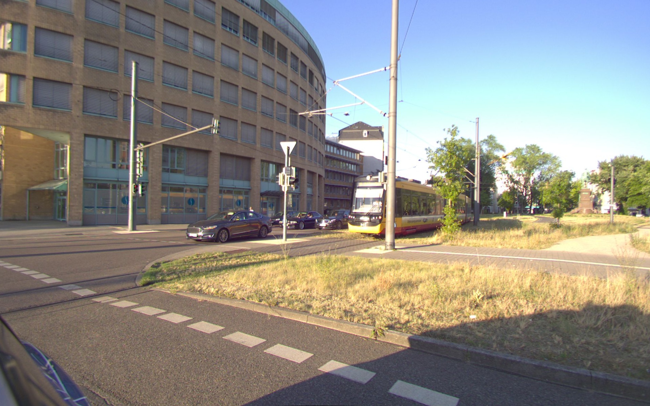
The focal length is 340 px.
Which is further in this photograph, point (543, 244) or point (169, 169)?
point (169, 169)

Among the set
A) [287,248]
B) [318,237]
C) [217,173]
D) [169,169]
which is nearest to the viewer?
[287,248]

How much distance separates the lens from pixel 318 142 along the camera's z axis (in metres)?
52.8

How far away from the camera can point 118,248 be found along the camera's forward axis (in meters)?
12.0

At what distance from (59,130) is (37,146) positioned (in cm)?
1143

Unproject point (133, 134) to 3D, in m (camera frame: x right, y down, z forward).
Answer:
(-13.05, -4.59, 23.60)

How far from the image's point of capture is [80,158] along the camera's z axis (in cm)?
2519

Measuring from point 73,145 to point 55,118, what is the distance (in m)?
2.11

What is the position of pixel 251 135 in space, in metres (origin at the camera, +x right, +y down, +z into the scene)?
(-7.39, -7.04, 36.65)

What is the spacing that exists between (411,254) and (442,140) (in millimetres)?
9096

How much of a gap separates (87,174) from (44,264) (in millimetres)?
21450

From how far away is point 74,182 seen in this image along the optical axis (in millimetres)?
24945

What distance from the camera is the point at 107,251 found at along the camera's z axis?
11.1m

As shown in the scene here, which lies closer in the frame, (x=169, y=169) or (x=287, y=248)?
(x=287, y=248)

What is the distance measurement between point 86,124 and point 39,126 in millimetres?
2800

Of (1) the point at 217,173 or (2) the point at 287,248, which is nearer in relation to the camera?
(2) the point at 287,248

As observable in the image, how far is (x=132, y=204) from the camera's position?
77.0 ft

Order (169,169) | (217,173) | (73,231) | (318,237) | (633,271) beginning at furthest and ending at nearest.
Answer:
(217,173), (169,169), (73,231), (318,237), (633,271)

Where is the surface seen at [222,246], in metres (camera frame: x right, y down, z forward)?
(-3.67, 1.63, 12.76)

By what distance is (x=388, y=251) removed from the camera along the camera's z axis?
11.3 metres

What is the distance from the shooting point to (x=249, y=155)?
36.2 m

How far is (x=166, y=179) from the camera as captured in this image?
29.9 m

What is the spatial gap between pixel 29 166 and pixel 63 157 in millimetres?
2899
